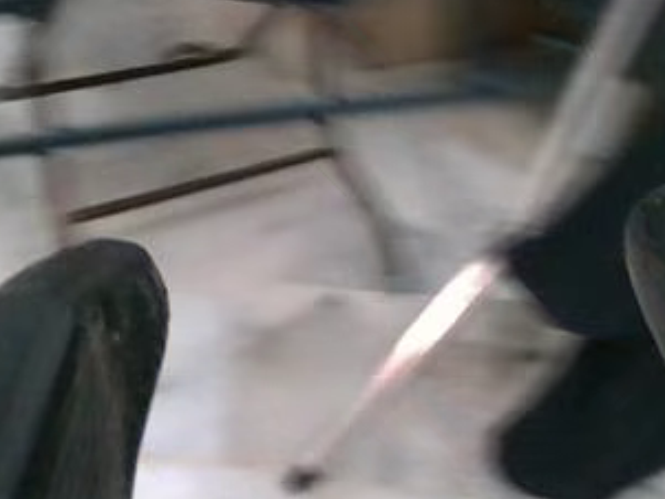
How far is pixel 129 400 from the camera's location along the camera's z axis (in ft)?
0.27

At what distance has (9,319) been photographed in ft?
0.23

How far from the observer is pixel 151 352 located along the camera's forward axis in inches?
3.57

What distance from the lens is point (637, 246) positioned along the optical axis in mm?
105

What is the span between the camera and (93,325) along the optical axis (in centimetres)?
7.1

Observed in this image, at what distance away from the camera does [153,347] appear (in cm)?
9.2
